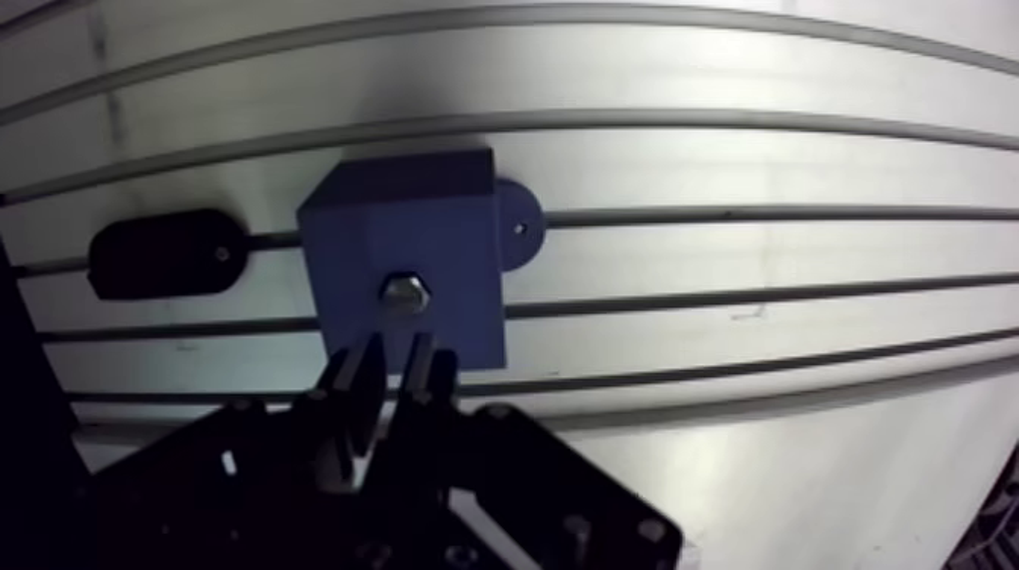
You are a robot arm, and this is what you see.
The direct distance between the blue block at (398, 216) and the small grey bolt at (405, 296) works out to 3.1 centimetres.
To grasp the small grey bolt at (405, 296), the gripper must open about 1.9 centimetres.
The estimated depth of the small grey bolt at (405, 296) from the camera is 21.8 centimetres.
